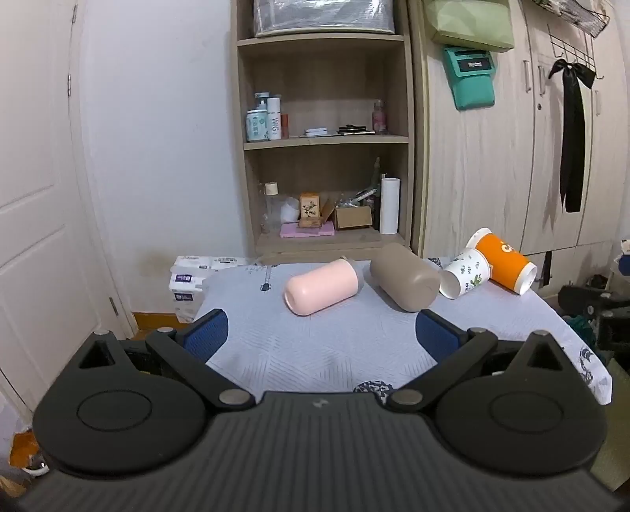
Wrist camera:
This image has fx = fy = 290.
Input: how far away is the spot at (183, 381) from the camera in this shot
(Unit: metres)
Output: 0.066 m.
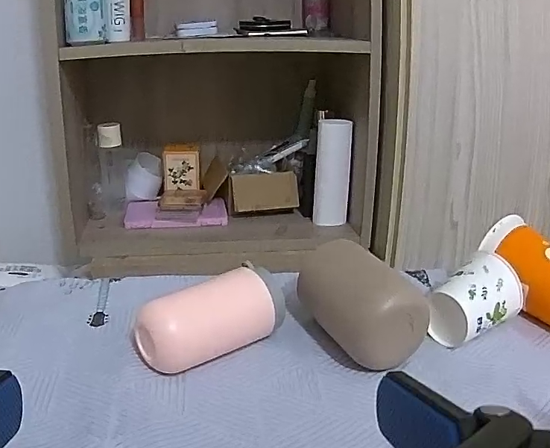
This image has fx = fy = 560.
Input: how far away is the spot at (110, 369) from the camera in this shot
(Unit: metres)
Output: 0.417 m.
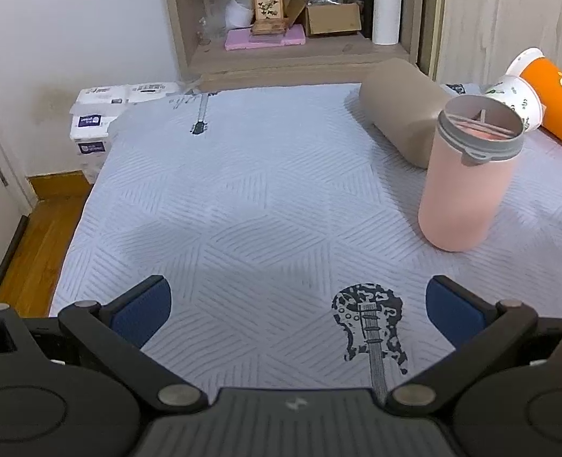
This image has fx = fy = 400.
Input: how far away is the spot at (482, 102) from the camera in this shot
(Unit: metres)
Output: 0.248 m.
